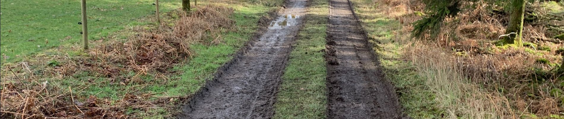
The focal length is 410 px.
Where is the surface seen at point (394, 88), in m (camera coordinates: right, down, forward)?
(2.14, 0.56, 7.75)

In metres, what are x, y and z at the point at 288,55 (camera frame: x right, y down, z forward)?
(0.16, -0.10, 10.59)

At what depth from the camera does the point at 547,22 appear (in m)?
13.5

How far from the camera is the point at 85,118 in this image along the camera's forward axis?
19.6 ft

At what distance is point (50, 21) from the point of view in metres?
13.2

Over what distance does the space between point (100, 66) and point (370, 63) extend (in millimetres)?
6101

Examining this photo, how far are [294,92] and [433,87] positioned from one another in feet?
8.33

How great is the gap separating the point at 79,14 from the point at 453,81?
13257mm

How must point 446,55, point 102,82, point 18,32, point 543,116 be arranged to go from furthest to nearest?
point 18,32 → point 446,55 → point 102,82 → point 543,116

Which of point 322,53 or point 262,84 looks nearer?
point 262,84

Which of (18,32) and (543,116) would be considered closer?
(543,116)

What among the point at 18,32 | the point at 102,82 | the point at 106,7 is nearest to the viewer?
the point at 102,82

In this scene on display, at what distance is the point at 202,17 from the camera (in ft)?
48.0

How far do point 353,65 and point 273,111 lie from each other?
3567 millimetres

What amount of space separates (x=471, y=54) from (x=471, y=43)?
1234mm

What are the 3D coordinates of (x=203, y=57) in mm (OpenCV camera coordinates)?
(-1973, -41, 10227)

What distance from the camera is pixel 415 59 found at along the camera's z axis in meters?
9.21

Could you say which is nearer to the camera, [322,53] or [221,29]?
[322,53]

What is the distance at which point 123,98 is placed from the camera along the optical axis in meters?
6.84

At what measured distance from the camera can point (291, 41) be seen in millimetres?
12734

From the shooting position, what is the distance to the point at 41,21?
13.0 meters

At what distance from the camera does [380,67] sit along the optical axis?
934cm

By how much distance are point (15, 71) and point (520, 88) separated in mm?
9207
